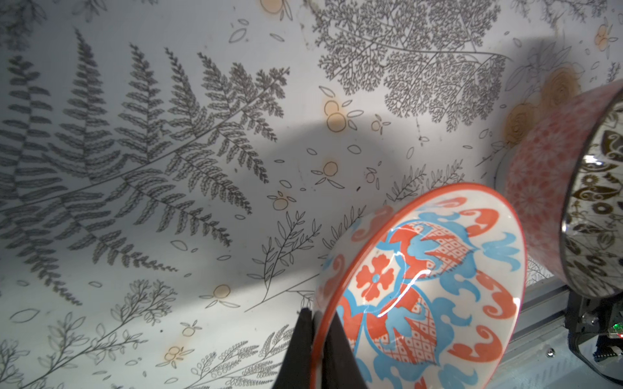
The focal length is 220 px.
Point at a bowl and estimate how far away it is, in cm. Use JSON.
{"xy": [565, 170], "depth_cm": 10.3}
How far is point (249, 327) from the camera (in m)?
0.132
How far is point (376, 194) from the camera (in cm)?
13.8
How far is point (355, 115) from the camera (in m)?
0.124
